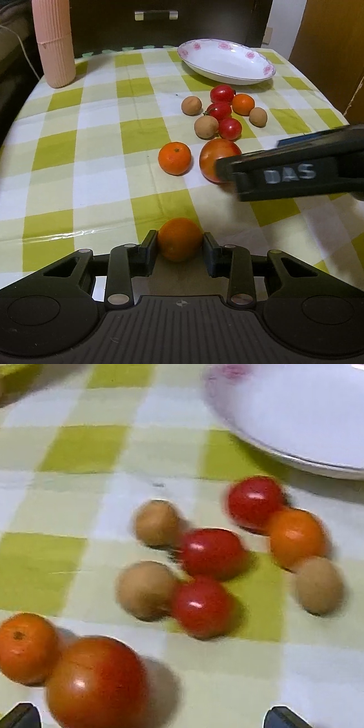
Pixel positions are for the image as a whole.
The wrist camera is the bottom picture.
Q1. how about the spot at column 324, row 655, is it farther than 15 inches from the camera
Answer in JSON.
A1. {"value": false}

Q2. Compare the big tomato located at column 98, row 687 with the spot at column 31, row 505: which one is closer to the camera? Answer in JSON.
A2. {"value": "big tomato located at column 98, row 687"}

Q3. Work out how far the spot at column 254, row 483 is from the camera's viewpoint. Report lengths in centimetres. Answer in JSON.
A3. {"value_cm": 26.4}

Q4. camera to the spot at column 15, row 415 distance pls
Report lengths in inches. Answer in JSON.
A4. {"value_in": 14.9}

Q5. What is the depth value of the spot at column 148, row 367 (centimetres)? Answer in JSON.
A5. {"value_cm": 41.2}

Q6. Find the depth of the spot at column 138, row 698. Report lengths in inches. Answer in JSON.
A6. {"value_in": 7.2}

